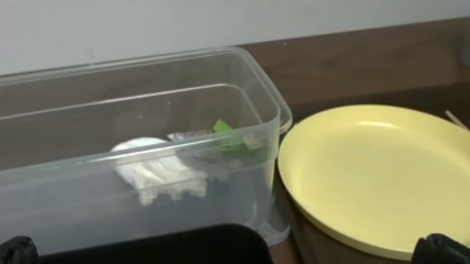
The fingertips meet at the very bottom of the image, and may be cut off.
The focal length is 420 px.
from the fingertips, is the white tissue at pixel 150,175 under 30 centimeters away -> Yes
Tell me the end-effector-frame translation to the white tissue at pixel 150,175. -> Left 4.6 centimeters, down 7.6 centimeters and forward 14.2 centimeters
